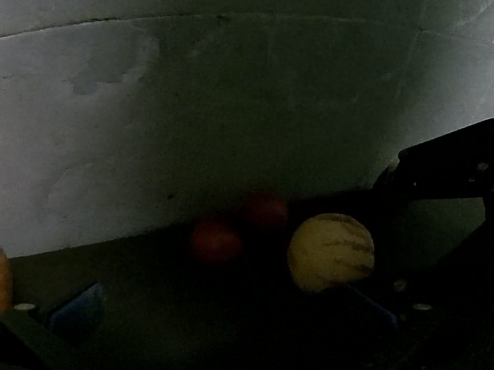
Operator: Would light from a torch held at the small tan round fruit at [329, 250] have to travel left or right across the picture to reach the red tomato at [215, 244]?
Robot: left
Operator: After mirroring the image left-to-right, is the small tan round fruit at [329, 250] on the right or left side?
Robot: left
